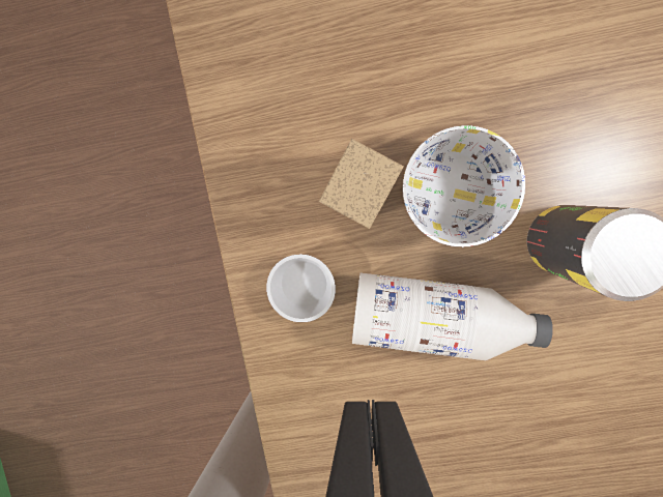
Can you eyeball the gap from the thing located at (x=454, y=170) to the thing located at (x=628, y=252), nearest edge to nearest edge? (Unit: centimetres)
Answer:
4
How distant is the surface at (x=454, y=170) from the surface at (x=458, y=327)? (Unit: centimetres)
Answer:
15
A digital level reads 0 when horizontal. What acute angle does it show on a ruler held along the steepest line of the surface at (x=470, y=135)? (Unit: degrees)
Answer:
84
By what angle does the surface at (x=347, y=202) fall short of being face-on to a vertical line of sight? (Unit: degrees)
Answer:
0
